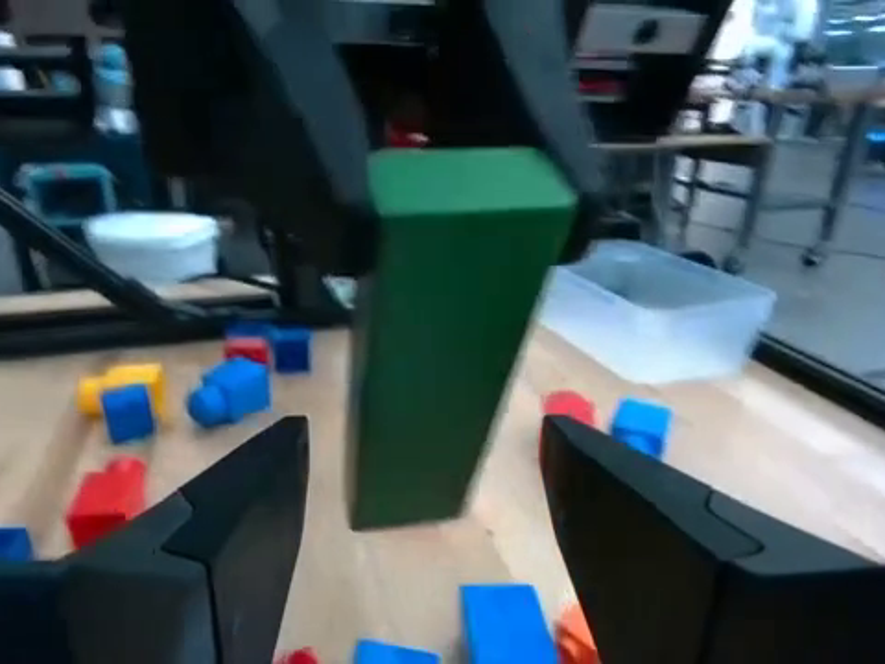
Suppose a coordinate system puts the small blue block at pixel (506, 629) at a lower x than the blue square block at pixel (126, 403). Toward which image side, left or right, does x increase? left
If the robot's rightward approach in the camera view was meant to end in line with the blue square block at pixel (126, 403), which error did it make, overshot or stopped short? overshot
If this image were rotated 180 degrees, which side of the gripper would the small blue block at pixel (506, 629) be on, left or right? left
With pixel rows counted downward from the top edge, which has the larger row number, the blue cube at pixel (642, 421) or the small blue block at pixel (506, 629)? the small blue block
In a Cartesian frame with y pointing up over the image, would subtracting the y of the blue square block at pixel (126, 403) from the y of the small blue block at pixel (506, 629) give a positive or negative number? negative
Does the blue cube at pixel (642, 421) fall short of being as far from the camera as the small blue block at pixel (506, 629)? no
